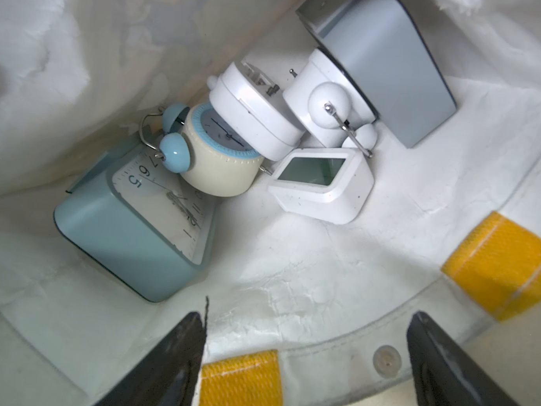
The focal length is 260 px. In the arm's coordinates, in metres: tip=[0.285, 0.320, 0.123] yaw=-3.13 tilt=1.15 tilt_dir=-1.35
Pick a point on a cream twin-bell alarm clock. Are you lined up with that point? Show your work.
Cream twin-bell alarm clock: at (216, 164)
Going straight down, the gripper lands at: (355, 350)
Offset right in the image ≈ -0.105 m
Offset up in the image ≈ 0.134 m
Image right, in the arm's axes = (cos(yaw), sin(yaw)) = (cos(-3.13), sin(-3.13)) = (-1.000, -0.012)
Image up, in the arm's axes = (-sin(yaw), cos(yaw)) = (0.012, -1.000)
Move = offset right * image right + offset up * image up = -0.105 * (-1.000, -0.012) + 0.134 * (0.012, -1.000) = (0.107, -0.133) m
Goal = tip + move = (0.285, 0.320) + (0.107, -0.133) = (0.392, 0.187) m
Length of the move = sqrt(0.107^2 + (-0.133)^2) = 0.171 m
Lined up (within 0.02 m)? 0.171 >= 0.02, so no
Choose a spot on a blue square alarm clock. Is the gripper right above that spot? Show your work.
Blue square alarm clock: at (129, 229)
Going straight down, the gripper lands at: (355, 350)
Offset right in the image ≈ -0.128 m
Offset up in the image ≈ 0.062 m
Image right, in the arm's axes = (cos(yaw), sin(yaw)) = (cos(-3.13), sin(-3.13)) = (-1.000, -0.012)
Image up, in the arm's axes = (-sin(yaw), cos(yaw)) = (0.012, -1.000)
Move = offset right * image right + offset up * image up = -0.128 * (-1.000, -0.012) + 0.062 * (0.012, -1.000) = (0.129, -0.060) m
Goal = tip + move = (0.285, 0.320) + (0.129, -0.060) = (0.414, 0.260) m
Length of the move = sqrt(0.129^2 + (-0.060)^2) = 0.142 m
Lined up (within 0.02 m)? 0.142 >= 0.02, so no
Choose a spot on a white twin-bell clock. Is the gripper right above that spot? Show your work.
White twin-bell clock: at (325, 110)
Going straight down, the gripper lands at: (355, 350)
Offset right in the image ≈ 0.002 m
Offset up in the image ≈ 0.143 m
Image right, in the arm's axes = (cos(yaw), sin(yaw)) = (cos(-3.13), sin(-3.13)) = (-1.000, -0.012)
Image up, in the arm's axes = (-sin(yaw), cos(yaw)) = (0.012, -1.000)
Move = offset right * image right + offset up * image up = 0.002 * (-1.000, -0.012) + 0.143 * (0.012, -1.000) = (0.000, -0.143) m
Goal = tip + move = (0.285, 0.320) + (0.000, -0.143) = (0.285, 0.177) m
Length of the move = sqrt(0.000^2 + (-0.143)^2) = 0.143 m
Lined up (within 0.02 m)? 0.143 >= 0.02, so no
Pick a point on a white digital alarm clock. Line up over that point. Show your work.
White digital alarm clock: at (320, 189)
Going straight down, the gripper lands at: (355, 350)
Offset right in the image ≈ -0.015 m
Offset up in the image ≈ 0.097 m
Image right, in the arm's axes = (cos(yaw), sin(yaw)) = (cos(-3.13), sin(-3.13)) = (-1.000, -0.012)
Image up, in the arm's axes = (-sin(yaw), cos(yaw)) = (0.012, -1.000)
Move = offset right * image right + offset up * image up = -0.015 * (-1.000, -0.012) + 0.097 * (0.012, -1.000) = (0.016, -0.097) m
Goal = tip + move = (0.285, 0.320) + (0.016, -0.097) = (0.301, 0.223) m
Length of the move = sqrt(0.016^2 + (-0.097)^2) = 0.098 m
Already lined up (within 0.02 m)? 0.098 >= 0.02, so no
